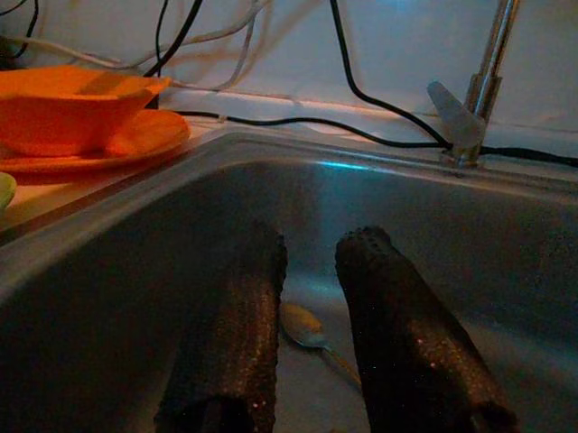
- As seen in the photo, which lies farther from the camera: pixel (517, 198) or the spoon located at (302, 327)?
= spoon located at (302, 327)
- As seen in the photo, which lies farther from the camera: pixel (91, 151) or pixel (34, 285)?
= pixel (91, 151)
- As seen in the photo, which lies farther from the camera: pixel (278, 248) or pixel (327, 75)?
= pixel (327, 75)
